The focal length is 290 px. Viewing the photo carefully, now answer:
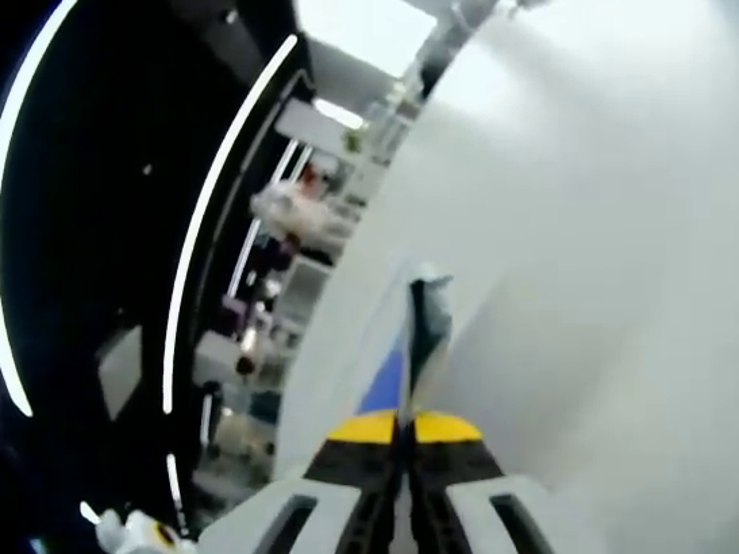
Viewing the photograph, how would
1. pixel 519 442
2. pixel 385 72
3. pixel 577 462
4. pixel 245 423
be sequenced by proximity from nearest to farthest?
pixel 577 462
pixel 519 442
pixel 385 72
pixel 245 423

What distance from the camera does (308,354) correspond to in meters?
0.824

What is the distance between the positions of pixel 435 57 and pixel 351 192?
163.1 cm

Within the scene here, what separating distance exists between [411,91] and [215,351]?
200.87 inches

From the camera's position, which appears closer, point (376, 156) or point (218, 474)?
point (376, 156)

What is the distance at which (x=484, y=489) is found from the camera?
52 millimetres

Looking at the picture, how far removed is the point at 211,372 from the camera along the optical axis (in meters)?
4.495

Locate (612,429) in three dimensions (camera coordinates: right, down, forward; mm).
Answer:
(97, 63, 73)

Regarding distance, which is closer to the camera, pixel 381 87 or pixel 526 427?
pixel 526 427

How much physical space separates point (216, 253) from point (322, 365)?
5235 millimetres

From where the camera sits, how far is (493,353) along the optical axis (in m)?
0.165

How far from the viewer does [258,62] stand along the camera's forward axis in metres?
3.117

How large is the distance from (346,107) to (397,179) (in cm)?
571.2

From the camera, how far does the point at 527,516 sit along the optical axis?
40 mm

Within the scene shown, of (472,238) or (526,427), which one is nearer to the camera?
(526,427)

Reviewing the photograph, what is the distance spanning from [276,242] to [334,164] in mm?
2772

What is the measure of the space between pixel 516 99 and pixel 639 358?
0.322 meters

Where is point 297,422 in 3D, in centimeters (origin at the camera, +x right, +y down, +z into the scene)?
(-18.3, 35.0, 62.3)

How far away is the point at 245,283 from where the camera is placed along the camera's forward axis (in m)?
5.420

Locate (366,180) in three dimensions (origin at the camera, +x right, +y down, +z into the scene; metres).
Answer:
(-0.042, -1.027, 2.942)

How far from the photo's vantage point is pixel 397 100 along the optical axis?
9.018ft

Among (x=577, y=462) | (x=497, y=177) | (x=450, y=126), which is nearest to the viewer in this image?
(x=577, y=462)

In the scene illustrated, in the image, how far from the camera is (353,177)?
2.955m
